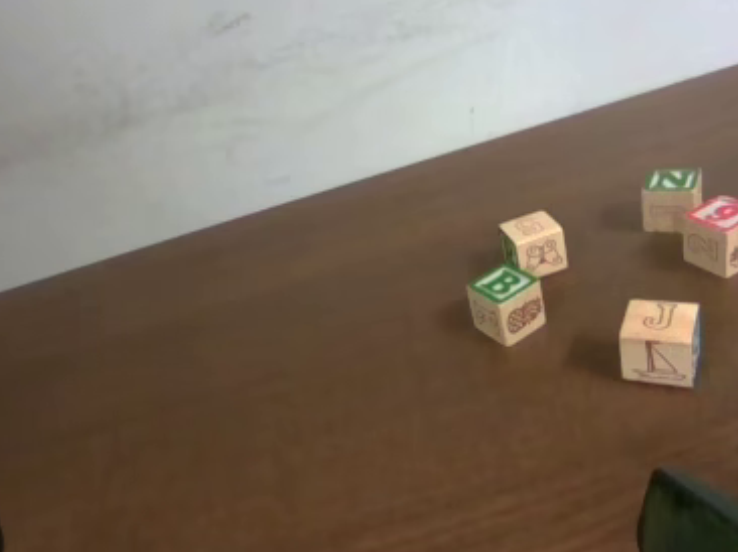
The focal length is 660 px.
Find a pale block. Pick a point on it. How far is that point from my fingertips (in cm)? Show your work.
Where the fingertips would meet: pixel (317, 509), depth ≈ 9.5 cm
Pale block: pixel (660, 323), depth ≈ 30.4 cm
Forward = object depth - fingertip depth = 30.4 - 9.5 = 20.9 cm
Right of the fingertips ≈ 15.8 cm
Down from the fingertips ≈ -1.2 cm
Straight-line distance = √(forward² + right² + down²) = √(20.9² + 15.8² + (-1.2)²) = 26.2 cm
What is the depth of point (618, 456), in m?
0.287
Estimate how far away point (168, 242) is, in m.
0.636
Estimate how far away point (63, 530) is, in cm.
35.0
